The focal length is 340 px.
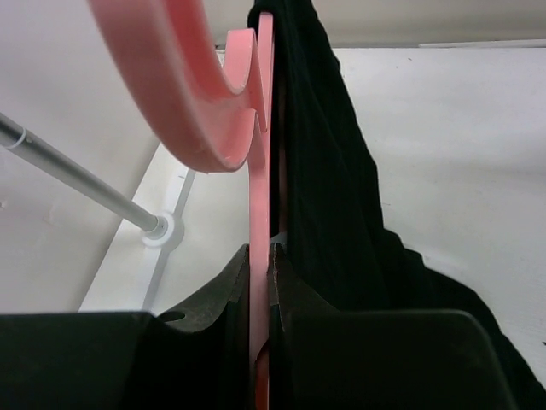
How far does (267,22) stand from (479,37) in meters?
0.494

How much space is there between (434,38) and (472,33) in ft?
0.168

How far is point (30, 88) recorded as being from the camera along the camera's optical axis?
396 mm

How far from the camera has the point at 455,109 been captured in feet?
1.505

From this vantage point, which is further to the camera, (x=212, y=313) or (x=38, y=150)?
(x=38, y=150)

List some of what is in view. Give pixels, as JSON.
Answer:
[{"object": "t-shirt", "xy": [333, 188]}]

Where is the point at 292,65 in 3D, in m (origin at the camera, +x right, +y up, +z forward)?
(0.009, 0.075, 0.177)

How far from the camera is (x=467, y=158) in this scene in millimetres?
426

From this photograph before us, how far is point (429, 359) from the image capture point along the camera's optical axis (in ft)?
0.101

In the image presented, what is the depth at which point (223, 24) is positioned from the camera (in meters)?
0.626

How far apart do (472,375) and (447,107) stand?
51.1 centimetres

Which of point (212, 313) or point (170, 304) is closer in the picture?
point (212, 313)

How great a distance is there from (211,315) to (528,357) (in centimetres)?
38.5

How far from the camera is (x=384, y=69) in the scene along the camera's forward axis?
522 millimetres

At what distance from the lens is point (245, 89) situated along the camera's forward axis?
110mm

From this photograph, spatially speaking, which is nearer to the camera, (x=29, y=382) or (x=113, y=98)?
(x=29, y=382)

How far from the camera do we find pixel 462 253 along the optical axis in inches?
15.02

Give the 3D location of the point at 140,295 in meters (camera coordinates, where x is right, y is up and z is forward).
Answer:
(-0.183, -0.119, 0.458)
